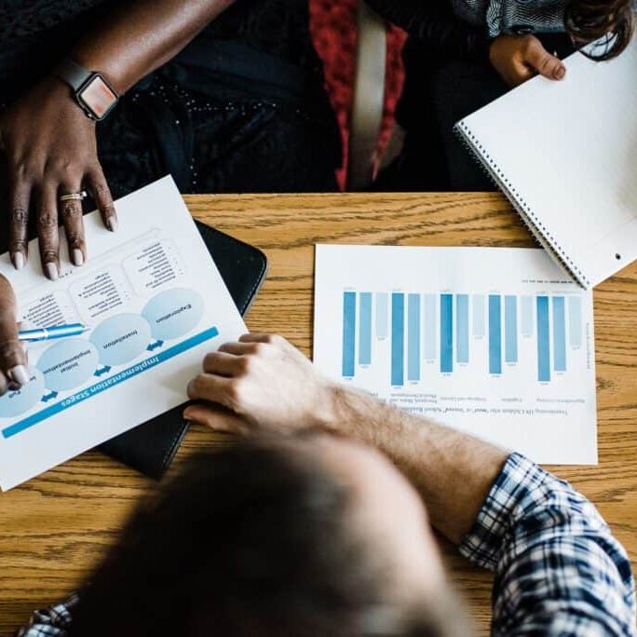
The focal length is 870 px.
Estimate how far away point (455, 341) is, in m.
1.02
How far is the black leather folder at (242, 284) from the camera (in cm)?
98.6
